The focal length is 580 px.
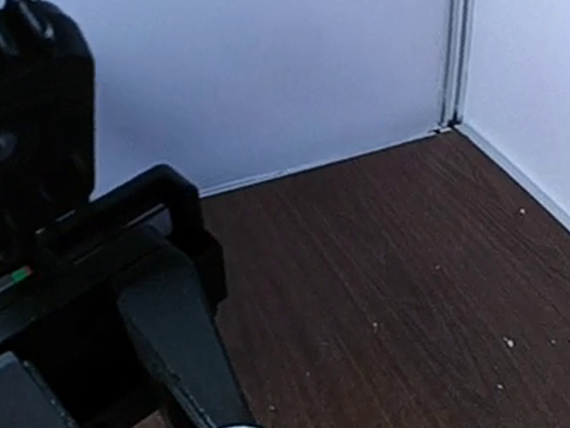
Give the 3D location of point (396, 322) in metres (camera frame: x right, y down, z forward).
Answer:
(0.115, 0.112, 0.586)

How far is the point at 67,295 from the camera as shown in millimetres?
124

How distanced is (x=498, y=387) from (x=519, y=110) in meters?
0.405

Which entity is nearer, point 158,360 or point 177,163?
point 158,360

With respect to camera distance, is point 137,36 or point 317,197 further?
point 317,197

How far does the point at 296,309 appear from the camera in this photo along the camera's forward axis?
608mm

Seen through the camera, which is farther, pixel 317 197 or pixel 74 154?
pixel 317 197

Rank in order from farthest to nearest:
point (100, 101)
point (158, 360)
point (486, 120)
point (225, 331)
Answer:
point (486, 120), point (100, 101), point (225, 331), point (158, 360)

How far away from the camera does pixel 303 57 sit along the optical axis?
755 mm

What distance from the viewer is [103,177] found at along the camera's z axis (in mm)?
741

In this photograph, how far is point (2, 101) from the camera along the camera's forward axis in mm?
72

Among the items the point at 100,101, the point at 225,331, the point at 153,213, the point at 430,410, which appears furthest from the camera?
the point at 100,101

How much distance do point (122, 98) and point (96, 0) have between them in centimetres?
13.0

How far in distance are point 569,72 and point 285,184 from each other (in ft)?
1.296

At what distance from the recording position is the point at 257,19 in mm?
700

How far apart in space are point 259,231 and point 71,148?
609mm

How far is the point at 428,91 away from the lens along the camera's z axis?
87.4 cm

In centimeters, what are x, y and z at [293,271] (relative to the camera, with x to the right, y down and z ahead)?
(1.0, 6.4, 64.9)

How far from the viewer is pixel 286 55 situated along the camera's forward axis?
745mm

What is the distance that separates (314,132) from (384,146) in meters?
0.133

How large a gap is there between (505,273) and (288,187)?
302 mm

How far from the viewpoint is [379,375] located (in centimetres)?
53.8

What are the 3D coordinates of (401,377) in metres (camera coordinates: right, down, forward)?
(0.112, 0.156, 0.536)
